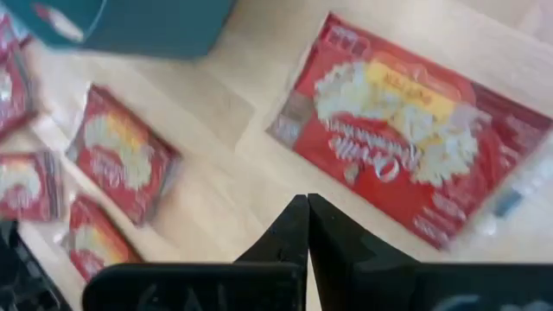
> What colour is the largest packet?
The largest packet is mostly red.
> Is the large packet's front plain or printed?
Printed
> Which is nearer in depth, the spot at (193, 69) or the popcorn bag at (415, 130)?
The popcorn bag at (415, 130)
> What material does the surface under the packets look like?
Wood
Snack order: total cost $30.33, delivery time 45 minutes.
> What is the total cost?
It is $30.33.
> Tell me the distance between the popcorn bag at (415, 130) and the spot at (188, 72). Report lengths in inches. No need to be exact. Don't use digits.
Nine inches
